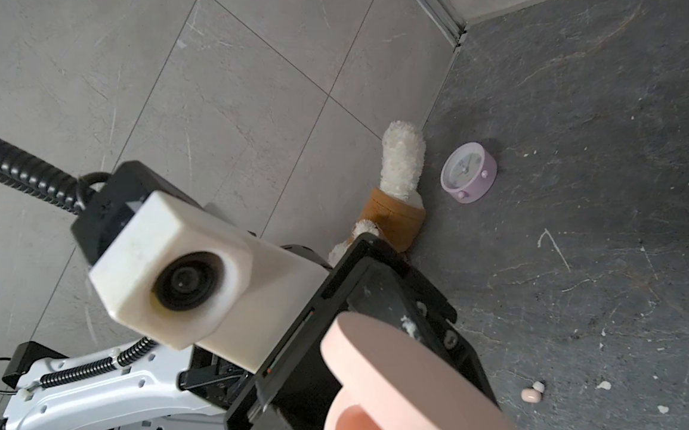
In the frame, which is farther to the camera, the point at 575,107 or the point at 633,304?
the point at 575,107

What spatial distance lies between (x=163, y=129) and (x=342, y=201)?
341 mm

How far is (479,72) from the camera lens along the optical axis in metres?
0.76

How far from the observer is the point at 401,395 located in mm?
77

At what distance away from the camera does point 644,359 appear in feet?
1.16

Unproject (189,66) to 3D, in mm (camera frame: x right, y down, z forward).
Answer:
(-239, -214, 687)

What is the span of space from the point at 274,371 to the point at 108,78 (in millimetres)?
621

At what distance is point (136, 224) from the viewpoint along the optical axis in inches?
4.48

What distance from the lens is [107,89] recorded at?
639 millimetres

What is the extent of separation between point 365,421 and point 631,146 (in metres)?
0.50

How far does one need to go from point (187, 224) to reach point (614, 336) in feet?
1.44

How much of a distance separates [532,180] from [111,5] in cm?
63.7

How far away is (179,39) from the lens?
0.68 meters

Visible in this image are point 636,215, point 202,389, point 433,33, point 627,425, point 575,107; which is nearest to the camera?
point 202,389

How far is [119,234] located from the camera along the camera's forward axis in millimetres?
116

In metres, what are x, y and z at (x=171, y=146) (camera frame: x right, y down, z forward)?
(-0.273, -0.097, 0.687)

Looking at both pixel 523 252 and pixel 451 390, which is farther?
pixel 523 252

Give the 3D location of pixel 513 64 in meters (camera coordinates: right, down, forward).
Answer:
(0.291, -0.237, 0.692)

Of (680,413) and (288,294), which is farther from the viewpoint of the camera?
(680,413)

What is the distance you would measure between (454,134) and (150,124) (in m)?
0.50

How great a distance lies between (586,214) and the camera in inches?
18.39

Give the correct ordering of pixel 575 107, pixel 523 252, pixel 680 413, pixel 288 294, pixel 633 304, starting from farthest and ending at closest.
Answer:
pixel 575 107
pixel 523 252
pixel 633 304
pixel 680 413
pixel 288 294

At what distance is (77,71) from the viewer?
0.62 metres
